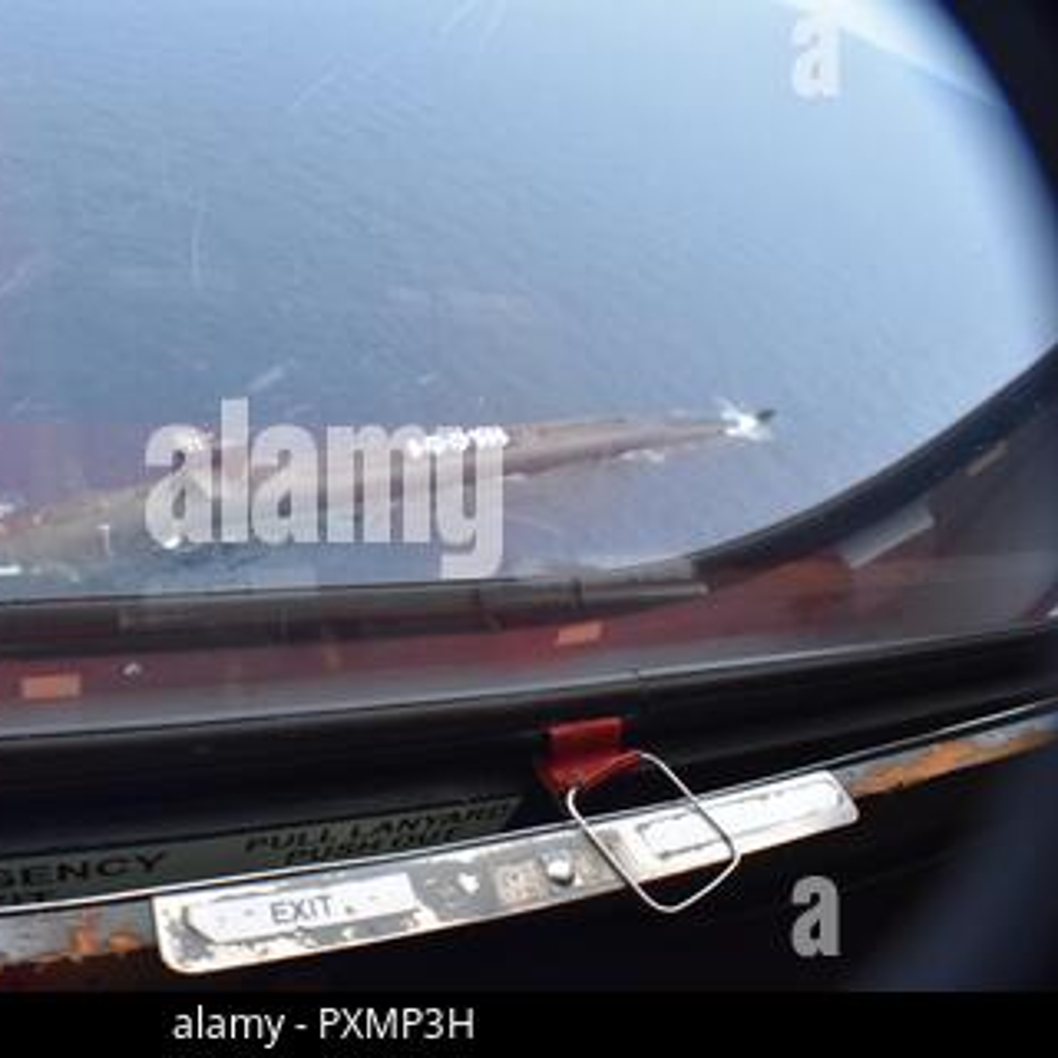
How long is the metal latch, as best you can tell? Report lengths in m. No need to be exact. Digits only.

0.22

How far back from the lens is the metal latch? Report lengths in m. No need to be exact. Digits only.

0.46

